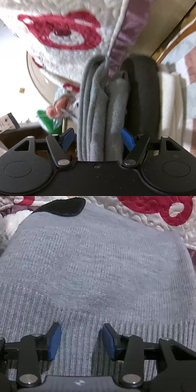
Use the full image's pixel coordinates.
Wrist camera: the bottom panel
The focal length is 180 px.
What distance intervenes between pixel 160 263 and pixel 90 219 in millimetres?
116

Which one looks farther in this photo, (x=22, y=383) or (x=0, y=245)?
(x=0, y=245)

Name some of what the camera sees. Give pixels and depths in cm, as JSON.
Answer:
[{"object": "folded grey knit sweater", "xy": [88, 264], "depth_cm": 18.2}, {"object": "black garment", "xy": [63, 206], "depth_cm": 23.6}]

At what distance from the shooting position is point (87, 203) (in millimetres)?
265

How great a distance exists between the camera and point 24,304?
133mm

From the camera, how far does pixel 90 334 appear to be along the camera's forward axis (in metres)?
0.138

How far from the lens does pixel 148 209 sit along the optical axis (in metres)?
0.361

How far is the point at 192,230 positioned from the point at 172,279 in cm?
26.1

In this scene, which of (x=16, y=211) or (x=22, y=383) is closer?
(x=22, y=383)

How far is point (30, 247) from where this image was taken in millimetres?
167

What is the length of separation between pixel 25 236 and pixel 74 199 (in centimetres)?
11.8

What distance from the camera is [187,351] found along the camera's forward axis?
83mm

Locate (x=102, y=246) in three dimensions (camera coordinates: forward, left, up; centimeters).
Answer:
(20.5, -0.6, 5.6)

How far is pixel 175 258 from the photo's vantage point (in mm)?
219

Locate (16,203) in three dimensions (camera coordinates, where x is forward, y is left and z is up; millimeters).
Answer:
(308, 168, 193)

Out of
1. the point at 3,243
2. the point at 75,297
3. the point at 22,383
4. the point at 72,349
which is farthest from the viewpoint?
the point at 3,243

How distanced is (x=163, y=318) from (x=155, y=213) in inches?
11.54

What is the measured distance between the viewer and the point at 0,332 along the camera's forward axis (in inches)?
4.59
